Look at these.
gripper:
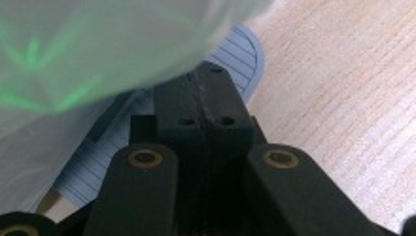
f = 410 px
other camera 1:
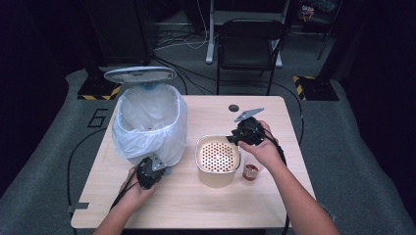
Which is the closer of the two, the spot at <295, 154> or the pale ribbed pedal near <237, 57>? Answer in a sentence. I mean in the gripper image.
Pretty sure it's the spot at <295, 154>.
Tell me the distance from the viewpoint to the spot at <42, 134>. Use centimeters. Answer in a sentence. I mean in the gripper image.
Its depth is about 11.9cm.
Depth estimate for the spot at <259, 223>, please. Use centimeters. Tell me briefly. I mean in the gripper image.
7.3cm or so.
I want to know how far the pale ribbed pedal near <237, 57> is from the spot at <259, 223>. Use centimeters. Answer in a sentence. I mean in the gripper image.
The distance is about 6.5cm.
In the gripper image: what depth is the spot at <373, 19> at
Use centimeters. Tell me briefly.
12.8cm.
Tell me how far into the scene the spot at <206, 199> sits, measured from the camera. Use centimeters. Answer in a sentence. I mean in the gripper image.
The camera is 8.1cm from the spot at <206, 199>.
